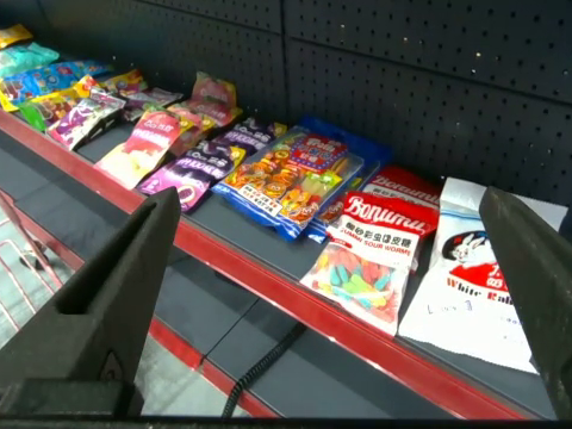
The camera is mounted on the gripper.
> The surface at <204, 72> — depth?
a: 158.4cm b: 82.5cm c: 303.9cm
b
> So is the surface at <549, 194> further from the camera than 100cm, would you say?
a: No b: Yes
a
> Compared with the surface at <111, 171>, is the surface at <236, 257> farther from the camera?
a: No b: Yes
a
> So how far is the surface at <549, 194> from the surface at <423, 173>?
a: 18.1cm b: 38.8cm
a
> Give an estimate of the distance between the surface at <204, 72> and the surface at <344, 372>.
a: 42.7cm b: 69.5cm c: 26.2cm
b
